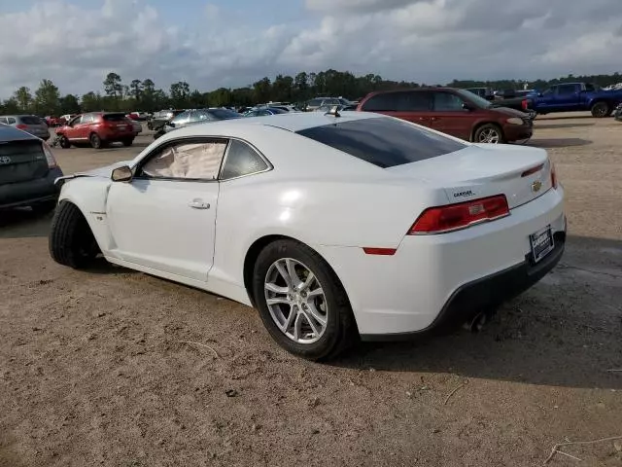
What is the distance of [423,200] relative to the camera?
2.78 meters

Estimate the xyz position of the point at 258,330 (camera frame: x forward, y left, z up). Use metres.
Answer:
(3.89, 0.37, -0.67)

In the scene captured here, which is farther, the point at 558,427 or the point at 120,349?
the point at 120,349

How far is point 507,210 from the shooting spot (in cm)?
301

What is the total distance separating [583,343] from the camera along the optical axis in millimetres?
3416

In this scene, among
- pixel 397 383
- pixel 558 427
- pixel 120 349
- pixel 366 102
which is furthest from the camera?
pixel 366 102

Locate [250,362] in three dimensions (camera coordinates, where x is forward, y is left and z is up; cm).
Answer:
(344, 37, -79)

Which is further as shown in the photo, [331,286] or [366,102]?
[366,102]

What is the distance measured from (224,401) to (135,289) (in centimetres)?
210

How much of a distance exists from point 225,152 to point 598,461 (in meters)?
2.77

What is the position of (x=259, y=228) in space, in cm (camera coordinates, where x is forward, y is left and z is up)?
(338, 31, 3)

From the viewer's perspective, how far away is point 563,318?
12.4 feet

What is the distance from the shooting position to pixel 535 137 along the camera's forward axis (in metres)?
18.2

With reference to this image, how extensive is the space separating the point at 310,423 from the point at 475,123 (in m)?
12.0

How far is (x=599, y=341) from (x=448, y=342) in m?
0.90

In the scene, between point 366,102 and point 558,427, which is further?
point 366,102

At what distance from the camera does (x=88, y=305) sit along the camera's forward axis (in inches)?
177

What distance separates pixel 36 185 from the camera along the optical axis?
24.8ft

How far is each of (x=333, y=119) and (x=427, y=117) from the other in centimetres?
1040

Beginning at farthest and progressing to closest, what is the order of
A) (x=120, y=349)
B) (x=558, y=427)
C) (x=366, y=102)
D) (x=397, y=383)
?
1. (x=366, y=102)
2. (x=120, y=349)
3. (x=397, y=383)
4. (x=558, y=427)

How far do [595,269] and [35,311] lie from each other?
4.56 metres

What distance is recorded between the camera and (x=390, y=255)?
2850 millimetres

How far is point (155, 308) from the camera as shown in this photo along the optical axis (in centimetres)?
434
